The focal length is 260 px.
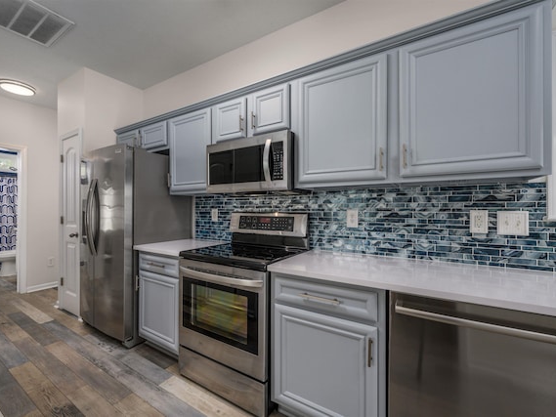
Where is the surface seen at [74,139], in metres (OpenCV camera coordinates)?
(-2.37, -0.81, 3.00)

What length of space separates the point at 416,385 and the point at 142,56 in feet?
11.3

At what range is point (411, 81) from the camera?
4.74 feet

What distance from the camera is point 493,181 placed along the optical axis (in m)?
1.38

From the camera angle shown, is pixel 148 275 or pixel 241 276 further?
pixel 148 275

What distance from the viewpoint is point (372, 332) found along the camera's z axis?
1260 mm

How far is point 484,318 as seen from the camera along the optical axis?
1.02 m

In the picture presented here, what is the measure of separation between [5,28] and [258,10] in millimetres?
2248

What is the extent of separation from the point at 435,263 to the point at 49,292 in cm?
483

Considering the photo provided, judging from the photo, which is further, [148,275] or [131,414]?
[148,275]

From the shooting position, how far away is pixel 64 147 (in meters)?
3.15

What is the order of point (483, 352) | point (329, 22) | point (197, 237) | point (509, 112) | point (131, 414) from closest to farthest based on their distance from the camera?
point (483, 352) < point (509, 112) < point (131, 414) < point (329, 22) < point (197, 237)

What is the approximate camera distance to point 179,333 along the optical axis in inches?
77.0

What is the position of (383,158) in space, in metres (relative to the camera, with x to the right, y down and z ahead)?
(0.60, -0.28, 1.52)

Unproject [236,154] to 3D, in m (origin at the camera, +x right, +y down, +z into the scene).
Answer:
(-0.32, -0.41, 2.02)

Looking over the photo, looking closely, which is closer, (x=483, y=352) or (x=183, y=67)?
(x=483, y=352)

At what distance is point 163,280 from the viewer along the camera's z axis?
2112 millimetres

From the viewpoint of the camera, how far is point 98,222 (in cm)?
244

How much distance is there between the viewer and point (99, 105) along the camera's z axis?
301 centimetres

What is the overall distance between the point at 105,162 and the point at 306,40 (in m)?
2.09

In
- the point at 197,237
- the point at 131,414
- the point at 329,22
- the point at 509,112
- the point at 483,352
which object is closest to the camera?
the point at 483,352

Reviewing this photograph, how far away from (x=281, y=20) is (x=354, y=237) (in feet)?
6.25

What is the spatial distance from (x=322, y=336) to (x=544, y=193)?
1362mm
